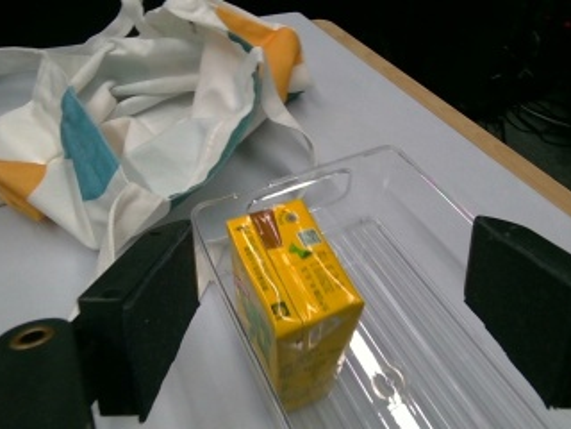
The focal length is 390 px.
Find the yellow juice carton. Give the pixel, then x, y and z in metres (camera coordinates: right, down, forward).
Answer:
(297, 299), at (0.005, 0.034, 0.157)

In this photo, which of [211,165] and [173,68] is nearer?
[211,165]

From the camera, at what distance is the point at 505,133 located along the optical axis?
1.610 metres

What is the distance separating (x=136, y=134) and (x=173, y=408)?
221 mm

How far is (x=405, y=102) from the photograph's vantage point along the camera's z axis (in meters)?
0.481

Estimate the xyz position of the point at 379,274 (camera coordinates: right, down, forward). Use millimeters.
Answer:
(74, 47, 304)

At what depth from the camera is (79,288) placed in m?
0.288

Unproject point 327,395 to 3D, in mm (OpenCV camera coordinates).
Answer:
(26, 112, 238)

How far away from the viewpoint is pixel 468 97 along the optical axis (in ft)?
5.133

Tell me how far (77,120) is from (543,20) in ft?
6.204

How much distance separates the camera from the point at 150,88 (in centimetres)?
42.4

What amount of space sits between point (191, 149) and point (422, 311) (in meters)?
0.219

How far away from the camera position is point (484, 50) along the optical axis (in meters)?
1.423

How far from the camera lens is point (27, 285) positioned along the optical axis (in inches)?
11.36

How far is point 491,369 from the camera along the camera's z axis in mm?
256

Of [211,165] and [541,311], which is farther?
[211,165]

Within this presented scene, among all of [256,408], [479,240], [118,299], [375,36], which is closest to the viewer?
[118,299]

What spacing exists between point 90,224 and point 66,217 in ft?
0.070
